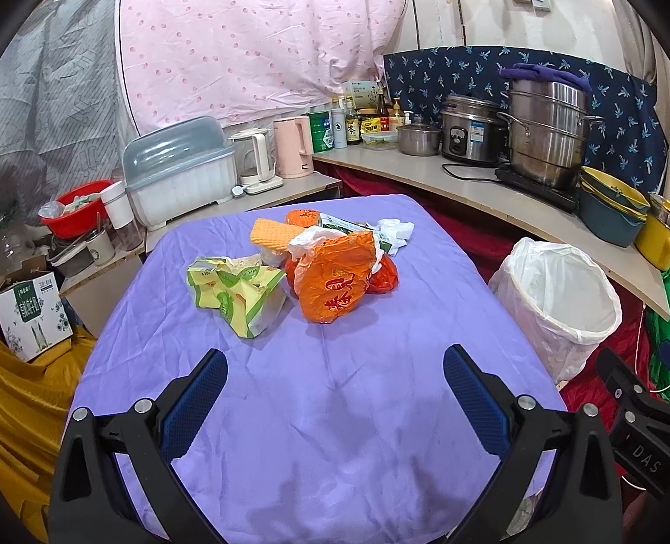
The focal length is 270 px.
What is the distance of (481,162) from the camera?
2.658 feet

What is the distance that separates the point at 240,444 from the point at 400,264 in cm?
36.0

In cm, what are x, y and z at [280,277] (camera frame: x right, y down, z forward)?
(-6.9, 0.7, 32.8)

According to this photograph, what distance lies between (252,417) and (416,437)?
169 mm

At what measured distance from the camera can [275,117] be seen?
3.291 feet

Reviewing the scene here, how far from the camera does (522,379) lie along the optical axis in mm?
245

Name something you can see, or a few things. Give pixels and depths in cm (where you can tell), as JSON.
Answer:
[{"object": "orange sponge-like wafer", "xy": [274, 234], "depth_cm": 41.6}, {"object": "yellow-green wrapper", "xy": [233, 297], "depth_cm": 31.6}, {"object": "purple-covered table", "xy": [333, 422], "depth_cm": 23.6}, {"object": "red basin", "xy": [80, 206]}, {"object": "orange plastic bag", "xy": [337, 279], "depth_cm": 30.0}, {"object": "dish box", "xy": [182, 176], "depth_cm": 69.0}]

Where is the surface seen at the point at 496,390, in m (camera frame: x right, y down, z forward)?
(0.055, 0.040, 0.071)

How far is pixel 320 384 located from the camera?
0.893ft

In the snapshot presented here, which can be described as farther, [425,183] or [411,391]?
[425,183]

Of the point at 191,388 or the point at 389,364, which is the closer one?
the point at 191,388

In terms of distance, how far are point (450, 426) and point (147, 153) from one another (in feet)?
3.241

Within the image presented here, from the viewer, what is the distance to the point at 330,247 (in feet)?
0.842

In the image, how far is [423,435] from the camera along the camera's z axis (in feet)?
0.707

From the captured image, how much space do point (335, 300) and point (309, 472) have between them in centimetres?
20.0

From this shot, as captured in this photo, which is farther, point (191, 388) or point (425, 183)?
point (425, 183)

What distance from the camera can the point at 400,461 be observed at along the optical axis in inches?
7.74

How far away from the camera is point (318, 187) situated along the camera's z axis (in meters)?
0.885
